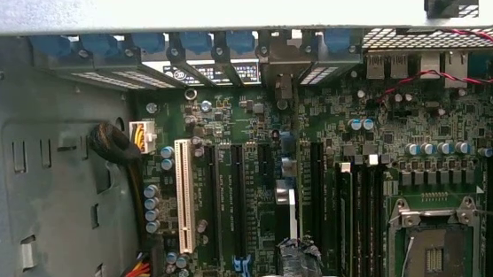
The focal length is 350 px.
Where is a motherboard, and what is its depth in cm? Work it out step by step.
Position in the image: (363, 172)
Endpoints: (143, 185), (488, 183)
Size in the image = sqrt((488 - 143)**2 + (185 - 183)**2) = 345 px
Physical size ~ 27.6 cm
Distance from the camera = focal length * physical size / size in the image = 350 * 27.6 / 345 = 28.0 cm
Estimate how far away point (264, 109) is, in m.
0.27
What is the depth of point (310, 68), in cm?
18.2
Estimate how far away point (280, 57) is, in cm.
16.2
